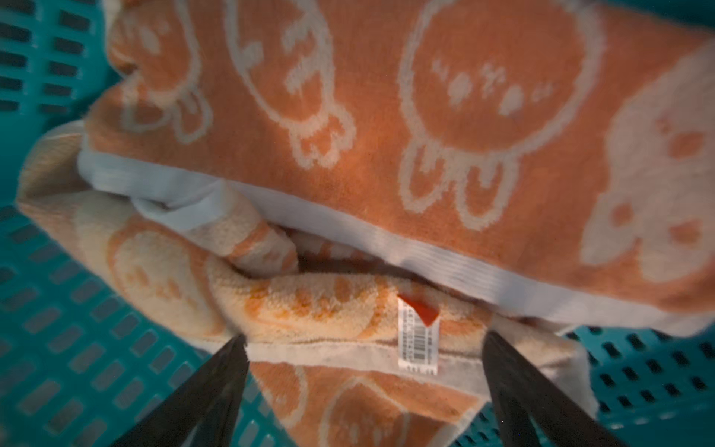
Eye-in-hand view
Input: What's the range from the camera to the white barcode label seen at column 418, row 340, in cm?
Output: 9.3 cm
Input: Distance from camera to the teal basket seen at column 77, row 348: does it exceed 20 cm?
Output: No
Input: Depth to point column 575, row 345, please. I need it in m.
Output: 0.091 m
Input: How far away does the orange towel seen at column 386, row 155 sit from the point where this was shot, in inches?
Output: 3.2 in
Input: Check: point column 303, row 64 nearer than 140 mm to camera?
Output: Yes
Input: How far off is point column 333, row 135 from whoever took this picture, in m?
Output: 0.082 m
